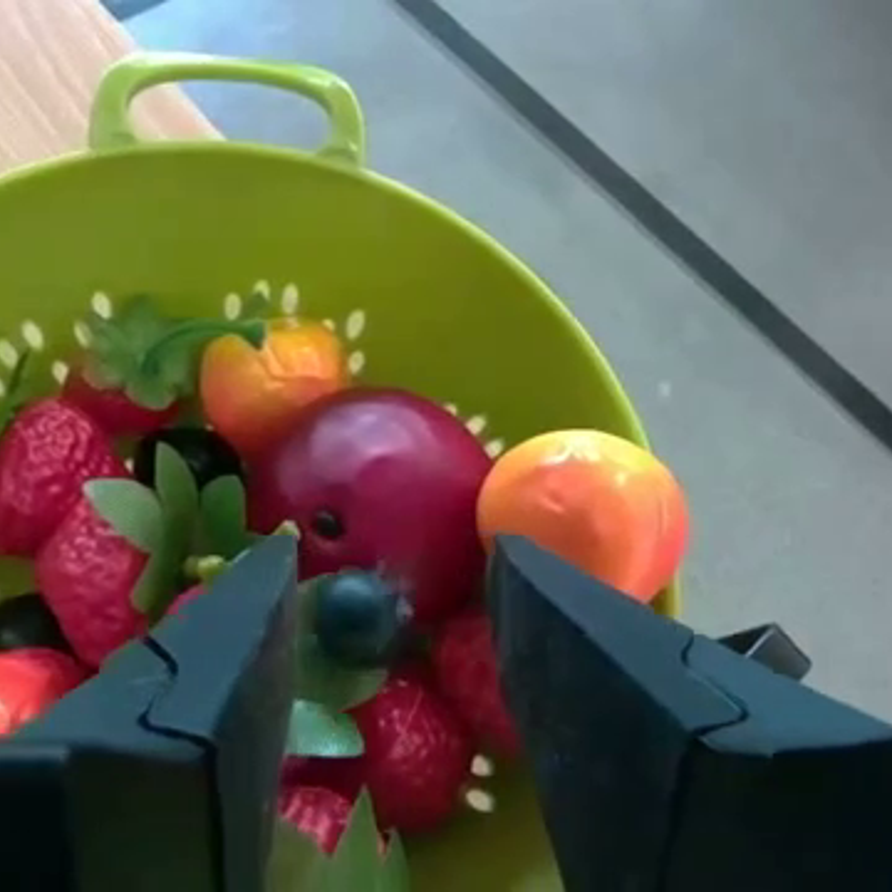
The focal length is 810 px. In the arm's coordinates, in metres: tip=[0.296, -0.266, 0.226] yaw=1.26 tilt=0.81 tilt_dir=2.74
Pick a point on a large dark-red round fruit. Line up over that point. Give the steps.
Large dark-red round fruit: pixel (382, 479)
Where the gripper would land: (392, 603)
Offset right in the picture ≈ -0.001 m
Offset up in the picture ≈ 0.022 m
Picture right, in the arm's axes = (cos(yaw), sin(yaw)) = (cos(1.26), sin(1.26)) = (0.306, 0.952)
Picture up, in the arm's axes = (-sin(yaw), cos(yaw)) = (-0.952, 0.306)
Move = offset right * picture right + offset up * picture up = -0.001 * (0.306, 0.952) + 0.022 * (-0.952, 0.306) = (-0.021, 0.006) m
Target = tip + move = (0.296, -0.266) + (-0.021, 0.006) = (0.275, -0.260) m
Distance to move = sqrt((-0.021)^2 + 0.006^2) = 0.022 m
Already lined up (within 0.02 m)? 0.022 >= 0.02, so no
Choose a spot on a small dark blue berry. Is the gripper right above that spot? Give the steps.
Small dark blue berry: pixel (358, 615)
Where the gripper would land: (392, 603)
Offset right in the picture ≈ -0.006 m
Offset up in the picture ≈ -0.002 m
Picture right, in the arm's axes = (cos(yaw), sin(yaw)) = (cos(1.26), sin(1.26)) = (0.306, 0.952)
Picture up, in the arm's axes = (-sin(yaw), cos(yaw)) = (-0.952, 0.306)
Move = offset right * picture right + offset up * picture up = -0.006 * (0.306, 0.952) + (-0.002) * (-0.952, 0.306) = (0.000, -0.006) m
Target = tip + move = (0.296, -0.266) + (0.000, -0.006) = (0.296, -0.272) m
Distance to move = sqrt(0.000^2 + (-0.006)^2) = 0.006 m
Lined up (within 0.02 m)? 0.006 < 0.02, so yes
